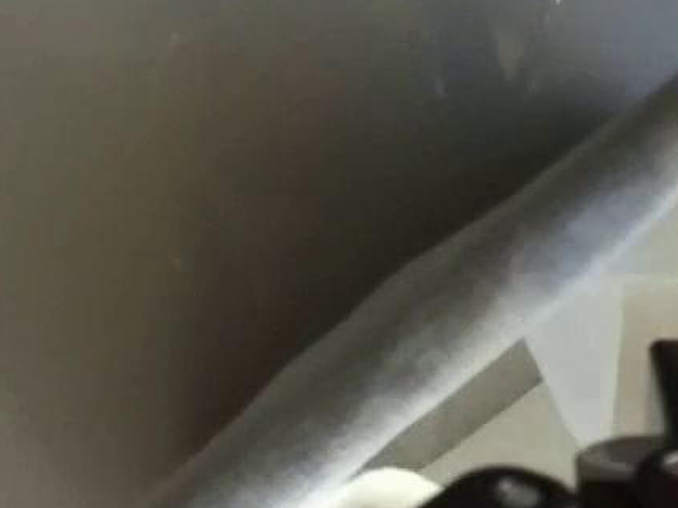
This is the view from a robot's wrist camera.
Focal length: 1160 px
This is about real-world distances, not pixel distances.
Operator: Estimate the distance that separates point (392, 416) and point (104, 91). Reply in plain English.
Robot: I'd say 115 mm.
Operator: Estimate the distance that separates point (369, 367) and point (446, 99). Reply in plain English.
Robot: I'd say 97 mm.
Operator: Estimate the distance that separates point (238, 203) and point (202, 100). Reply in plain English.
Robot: I'd say 24 mm.
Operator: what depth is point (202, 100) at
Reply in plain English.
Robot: Close to 272 mm.
